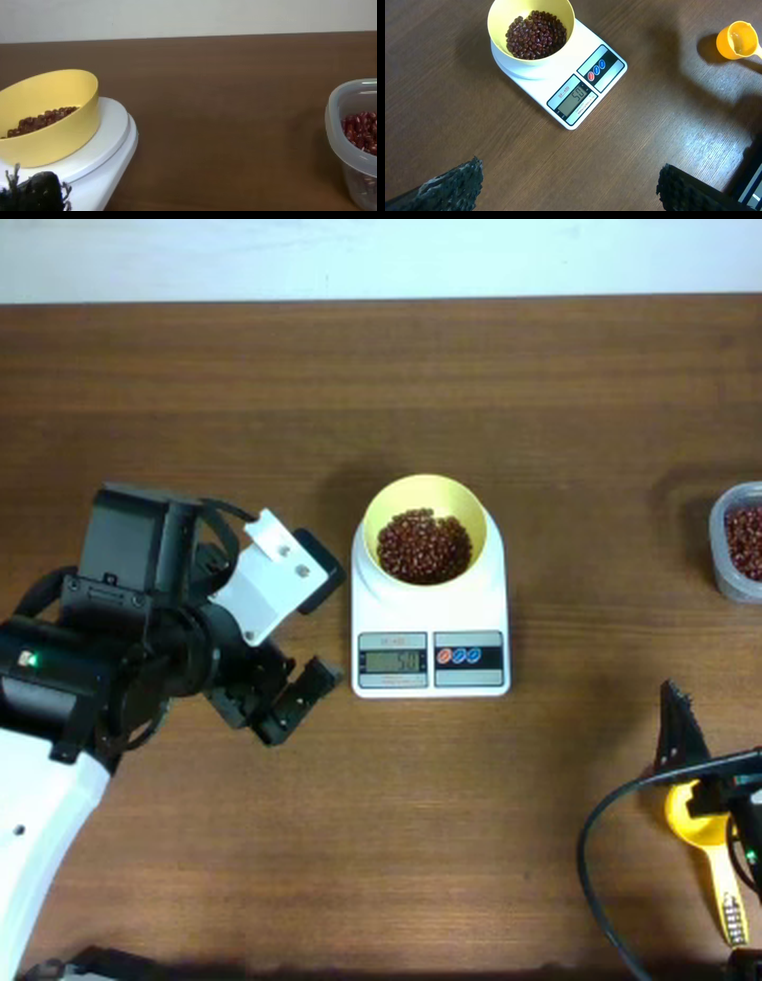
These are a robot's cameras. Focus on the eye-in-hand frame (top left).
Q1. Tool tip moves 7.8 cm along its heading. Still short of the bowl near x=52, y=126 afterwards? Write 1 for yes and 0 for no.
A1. 1

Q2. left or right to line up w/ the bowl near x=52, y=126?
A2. Pretty sure it's left.

